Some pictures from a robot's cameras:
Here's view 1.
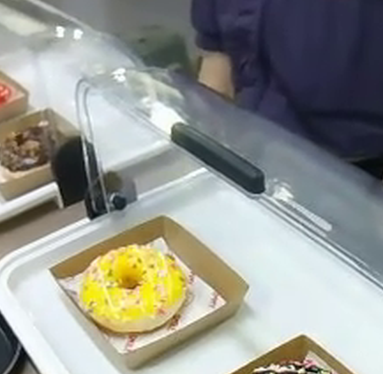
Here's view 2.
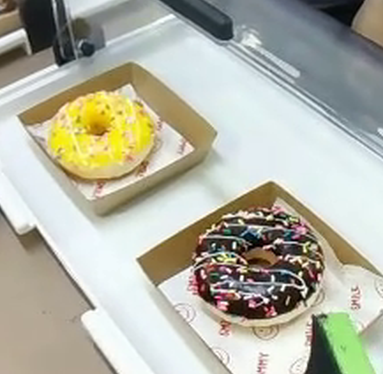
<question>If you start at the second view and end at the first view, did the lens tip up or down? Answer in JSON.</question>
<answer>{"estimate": "up"}</answer>
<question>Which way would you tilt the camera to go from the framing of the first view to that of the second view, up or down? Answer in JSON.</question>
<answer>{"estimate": "down"}</answer>
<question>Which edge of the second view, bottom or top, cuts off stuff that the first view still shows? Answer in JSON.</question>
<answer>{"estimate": "top"}</answer>
